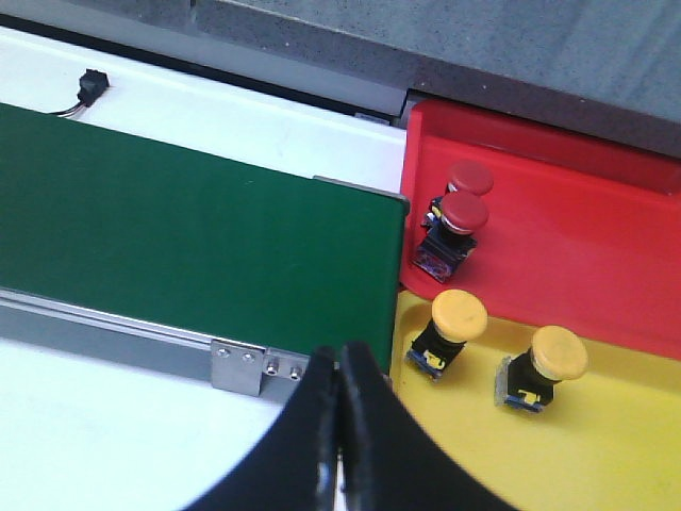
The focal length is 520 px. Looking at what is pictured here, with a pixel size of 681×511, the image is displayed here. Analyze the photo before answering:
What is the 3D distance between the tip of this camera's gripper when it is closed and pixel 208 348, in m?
0.23

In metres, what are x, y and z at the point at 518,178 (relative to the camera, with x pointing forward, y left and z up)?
(0.555, -0.192, 0.068)

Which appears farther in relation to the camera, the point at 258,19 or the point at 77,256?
the point at 258,19

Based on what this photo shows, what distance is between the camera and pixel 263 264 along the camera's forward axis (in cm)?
35.4

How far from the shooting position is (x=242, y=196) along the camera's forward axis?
386mm

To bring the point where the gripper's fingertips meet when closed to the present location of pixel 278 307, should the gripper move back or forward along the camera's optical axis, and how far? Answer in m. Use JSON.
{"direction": "forward", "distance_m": 0.220}

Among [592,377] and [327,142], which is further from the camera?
[327,142]

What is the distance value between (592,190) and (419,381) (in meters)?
0.31

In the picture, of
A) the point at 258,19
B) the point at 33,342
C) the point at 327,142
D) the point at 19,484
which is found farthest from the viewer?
the point at 327,142

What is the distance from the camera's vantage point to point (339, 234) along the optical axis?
0.38 metres

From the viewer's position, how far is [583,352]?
34.5cm

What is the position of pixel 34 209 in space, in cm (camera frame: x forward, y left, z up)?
(34.9, 20.0, 2.2)

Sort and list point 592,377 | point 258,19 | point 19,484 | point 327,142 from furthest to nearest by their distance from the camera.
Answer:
point 327,142, point 258,19, point 592,377, point 19,484

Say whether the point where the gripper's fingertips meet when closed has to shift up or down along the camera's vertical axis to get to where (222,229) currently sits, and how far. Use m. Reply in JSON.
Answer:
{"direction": "up", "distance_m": 0.041}

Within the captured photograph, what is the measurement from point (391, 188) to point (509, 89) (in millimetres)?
147

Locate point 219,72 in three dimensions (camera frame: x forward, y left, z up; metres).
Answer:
(0.571, 0.127, 0.185)

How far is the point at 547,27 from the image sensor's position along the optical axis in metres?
0.57

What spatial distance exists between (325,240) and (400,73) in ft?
0.74

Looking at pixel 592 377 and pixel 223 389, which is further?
pixel 592 377

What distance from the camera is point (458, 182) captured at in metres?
0.42

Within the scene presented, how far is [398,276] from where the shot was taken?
1.224 ft

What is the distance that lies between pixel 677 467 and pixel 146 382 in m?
0.39

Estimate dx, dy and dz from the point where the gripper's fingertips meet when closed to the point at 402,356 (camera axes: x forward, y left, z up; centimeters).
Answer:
(29.1, -4.8, -5.6)

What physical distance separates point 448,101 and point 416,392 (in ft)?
1.01

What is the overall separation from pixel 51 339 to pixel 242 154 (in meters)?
0.23

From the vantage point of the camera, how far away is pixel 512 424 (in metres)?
0.39

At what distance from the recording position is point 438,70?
1.658ft
